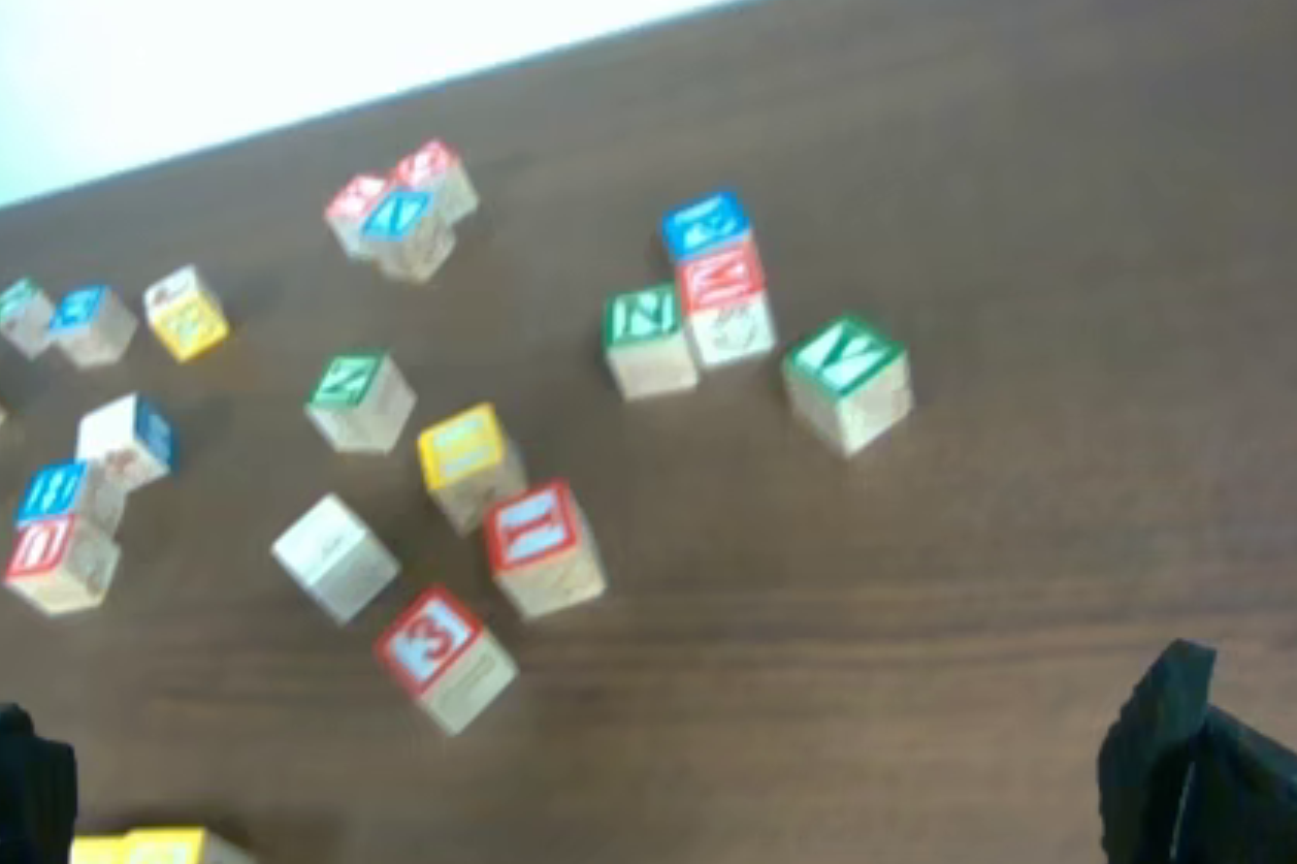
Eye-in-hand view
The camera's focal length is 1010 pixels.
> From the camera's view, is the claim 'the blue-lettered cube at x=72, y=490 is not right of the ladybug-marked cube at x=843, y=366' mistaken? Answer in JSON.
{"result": "no"}
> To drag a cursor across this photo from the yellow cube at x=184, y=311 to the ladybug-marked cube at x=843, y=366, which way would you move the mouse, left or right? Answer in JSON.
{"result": "right"}
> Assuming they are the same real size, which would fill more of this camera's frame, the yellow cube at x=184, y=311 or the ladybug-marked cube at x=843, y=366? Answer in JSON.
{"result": "the ladybug-marked cube"}
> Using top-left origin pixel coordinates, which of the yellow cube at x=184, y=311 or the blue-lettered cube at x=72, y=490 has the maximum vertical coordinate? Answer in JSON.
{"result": "the blue-lettered cube"}
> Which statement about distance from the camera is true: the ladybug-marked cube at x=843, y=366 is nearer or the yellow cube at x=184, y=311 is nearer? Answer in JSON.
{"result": "the ladybug-marked cube is nearer"}
